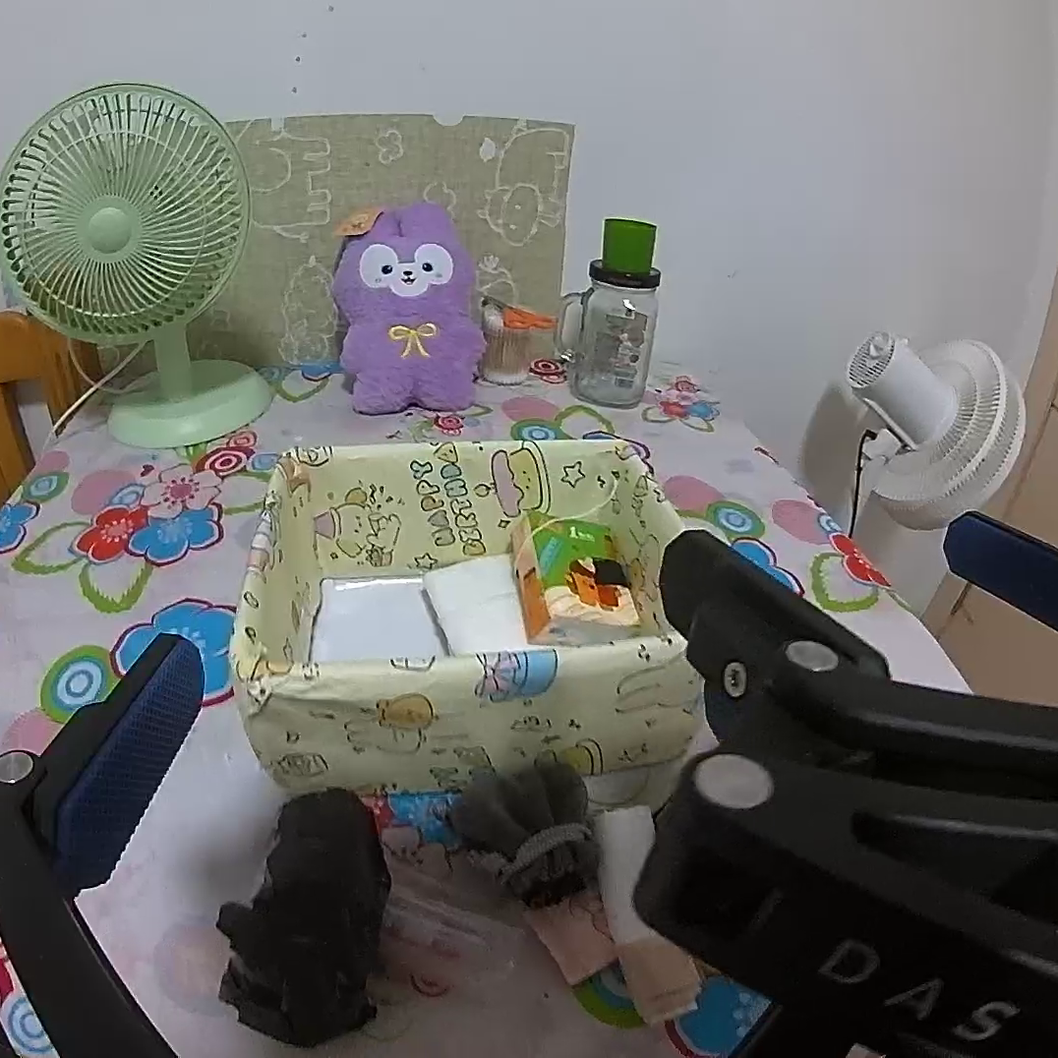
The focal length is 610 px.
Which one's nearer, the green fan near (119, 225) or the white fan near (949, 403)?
the green fan
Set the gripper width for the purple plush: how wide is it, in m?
0.121 m
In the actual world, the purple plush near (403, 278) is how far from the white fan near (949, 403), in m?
0.717 m
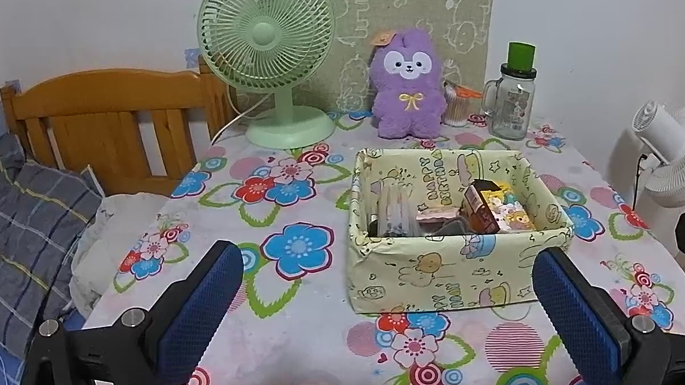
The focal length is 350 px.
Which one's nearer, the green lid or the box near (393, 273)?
the box
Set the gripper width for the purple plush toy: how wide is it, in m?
0.128 m
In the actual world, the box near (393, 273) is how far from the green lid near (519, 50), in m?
0.493 m
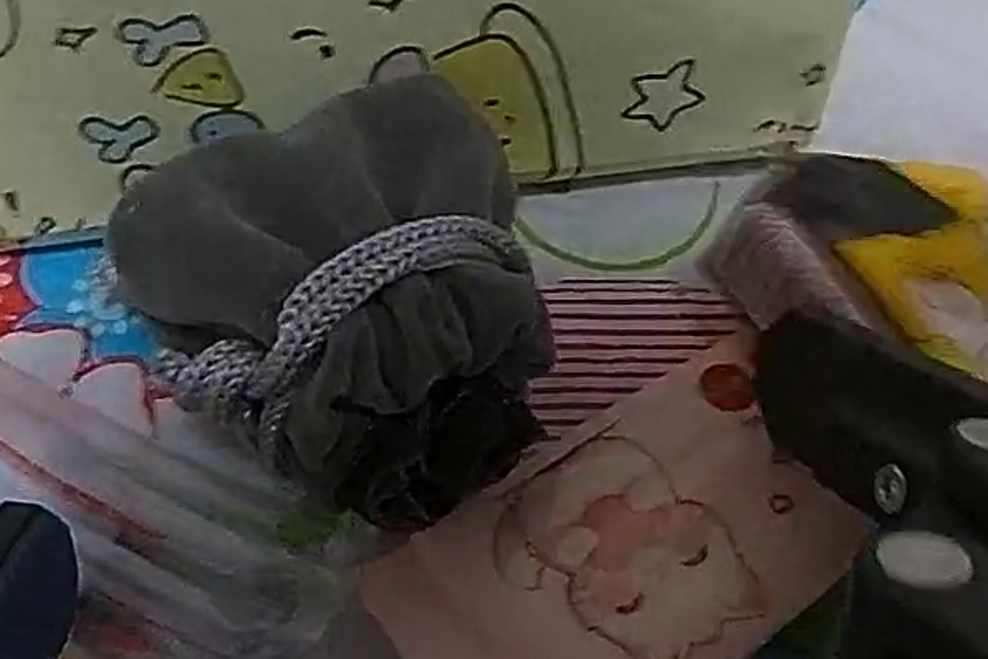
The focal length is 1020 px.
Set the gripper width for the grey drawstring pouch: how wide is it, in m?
0.046 m
